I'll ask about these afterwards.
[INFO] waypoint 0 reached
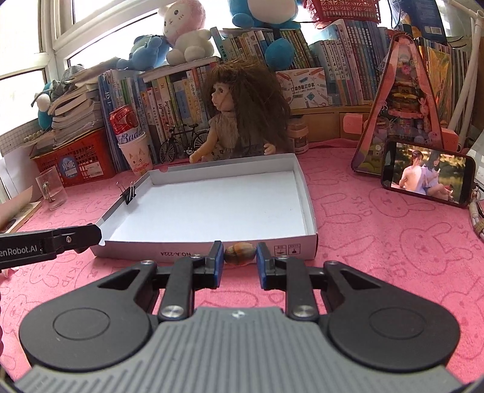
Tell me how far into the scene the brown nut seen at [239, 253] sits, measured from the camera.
5.2 inches
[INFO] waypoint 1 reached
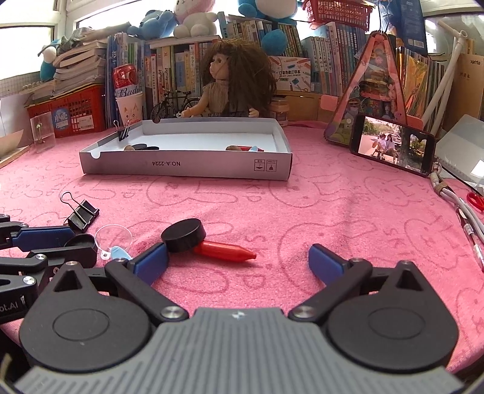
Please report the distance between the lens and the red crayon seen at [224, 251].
6.0 inches
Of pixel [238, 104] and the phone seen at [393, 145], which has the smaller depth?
the phone seen at [393, 145]
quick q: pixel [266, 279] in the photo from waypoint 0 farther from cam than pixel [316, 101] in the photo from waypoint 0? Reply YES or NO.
NO
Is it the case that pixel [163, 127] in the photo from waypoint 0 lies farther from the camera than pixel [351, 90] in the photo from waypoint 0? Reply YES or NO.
YES
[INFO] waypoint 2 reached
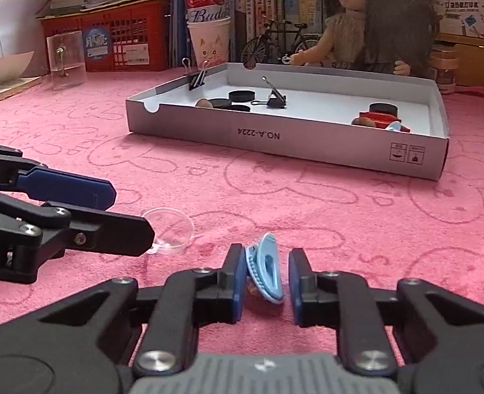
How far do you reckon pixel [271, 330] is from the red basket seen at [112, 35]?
29.6 inches
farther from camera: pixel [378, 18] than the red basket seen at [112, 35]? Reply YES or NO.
NO
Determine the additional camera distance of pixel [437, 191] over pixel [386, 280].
2.8 inches
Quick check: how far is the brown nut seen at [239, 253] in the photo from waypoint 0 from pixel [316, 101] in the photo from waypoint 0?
18.6 inches
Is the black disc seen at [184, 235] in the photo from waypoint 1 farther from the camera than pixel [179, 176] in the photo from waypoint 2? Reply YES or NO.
NO
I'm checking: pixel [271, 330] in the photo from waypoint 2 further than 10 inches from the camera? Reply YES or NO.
NO
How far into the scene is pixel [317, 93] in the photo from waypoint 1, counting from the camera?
21.6 inches
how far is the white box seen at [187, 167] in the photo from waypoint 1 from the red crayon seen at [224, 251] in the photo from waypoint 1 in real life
5.7 inches
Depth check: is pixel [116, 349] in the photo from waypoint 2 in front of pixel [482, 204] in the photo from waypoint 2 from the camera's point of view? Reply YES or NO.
YES
